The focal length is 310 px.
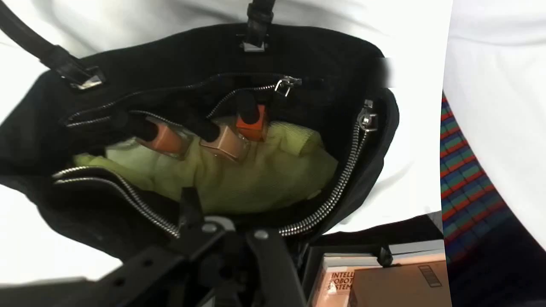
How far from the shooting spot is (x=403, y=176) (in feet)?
1.026

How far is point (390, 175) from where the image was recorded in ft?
1.031

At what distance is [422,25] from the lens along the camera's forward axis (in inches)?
11.29

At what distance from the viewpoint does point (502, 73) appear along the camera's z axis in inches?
11.57

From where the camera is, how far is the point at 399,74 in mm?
301

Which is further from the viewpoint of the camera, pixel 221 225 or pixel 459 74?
pixel 459 74

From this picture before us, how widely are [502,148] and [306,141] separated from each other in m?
0.214

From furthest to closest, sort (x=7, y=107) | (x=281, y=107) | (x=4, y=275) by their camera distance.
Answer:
(x=4, y=275), (x=7, y=107), (x=281, y=107)

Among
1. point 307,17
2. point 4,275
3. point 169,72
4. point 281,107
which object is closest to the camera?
point 169,72

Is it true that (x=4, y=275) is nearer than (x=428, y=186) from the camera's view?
No

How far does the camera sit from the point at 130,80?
23.8cm

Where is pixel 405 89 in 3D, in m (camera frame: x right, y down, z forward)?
(0.125, -0.064, 0.301)

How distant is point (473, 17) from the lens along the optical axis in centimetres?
27.8

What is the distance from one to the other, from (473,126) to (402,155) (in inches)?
3.33

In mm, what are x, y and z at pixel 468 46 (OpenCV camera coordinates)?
(180, -102, 290)

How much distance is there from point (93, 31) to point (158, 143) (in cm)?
19.9

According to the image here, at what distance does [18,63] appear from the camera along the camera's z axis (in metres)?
0.384

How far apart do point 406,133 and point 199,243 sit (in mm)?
256

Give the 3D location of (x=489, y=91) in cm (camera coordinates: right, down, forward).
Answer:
(20.8, -6.2, 30.3)

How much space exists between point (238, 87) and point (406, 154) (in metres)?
0.177

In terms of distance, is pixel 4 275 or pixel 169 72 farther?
pixel 4 275

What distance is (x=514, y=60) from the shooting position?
11.31 inches

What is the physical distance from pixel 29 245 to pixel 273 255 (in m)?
0.529
